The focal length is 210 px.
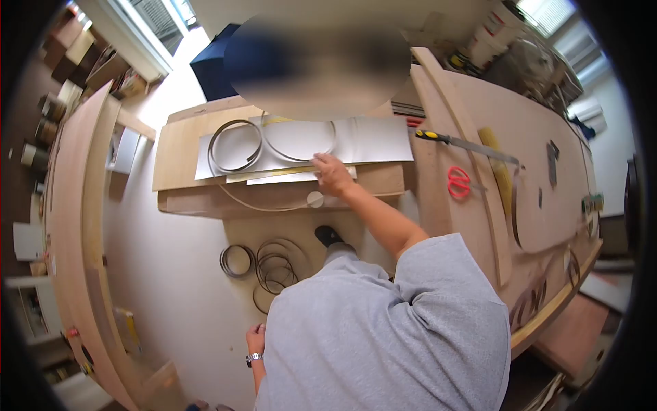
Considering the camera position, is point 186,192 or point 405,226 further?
point 186,192

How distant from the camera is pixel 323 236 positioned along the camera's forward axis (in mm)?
1301

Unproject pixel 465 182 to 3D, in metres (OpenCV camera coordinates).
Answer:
(0.450, -0.077, 0.543)

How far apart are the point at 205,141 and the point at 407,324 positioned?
742mm

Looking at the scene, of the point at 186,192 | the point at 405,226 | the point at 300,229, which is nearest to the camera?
the point at 405,226

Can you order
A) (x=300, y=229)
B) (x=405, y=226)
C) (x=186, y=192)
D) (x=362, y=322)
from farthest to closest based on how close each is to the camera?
(x=300, y=229) > (x=186, y=192) > (x=405, y=226) > (x=362, y=322)

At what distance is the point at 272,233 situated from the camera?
131.3 cm

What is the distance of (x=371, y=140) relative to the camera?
2.286 feet

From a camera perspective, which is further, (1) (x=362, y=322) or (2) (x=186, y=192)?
(2) (x=186, y=192)

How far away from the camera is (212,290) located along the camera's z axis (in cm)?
132.5

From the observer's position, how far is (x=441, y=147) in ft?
1.826

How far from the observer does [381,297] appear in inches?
11.91

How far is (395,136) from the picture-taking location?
711 millimetres

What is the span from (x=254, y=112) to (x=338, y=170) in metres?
0.421

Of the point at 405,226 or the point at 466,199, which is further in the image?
the point at 466,199

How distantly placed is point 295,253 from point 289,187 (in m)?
0.718

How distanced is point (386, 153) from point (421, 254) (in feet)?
1.544

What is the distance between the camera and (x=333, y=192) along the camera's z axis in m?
0.521

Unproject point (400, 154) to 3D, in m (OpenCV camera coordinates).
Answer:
(0.283, -0.187, 0.695)

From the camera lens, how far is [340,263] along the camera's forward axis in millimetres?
562

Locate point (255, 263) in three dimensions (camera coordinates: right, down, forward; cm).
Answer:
(-43.0, 36.5, 129.6)

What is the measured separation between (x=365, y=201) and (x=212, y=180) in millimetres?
512

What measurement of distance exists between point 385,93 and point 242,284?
1386mm
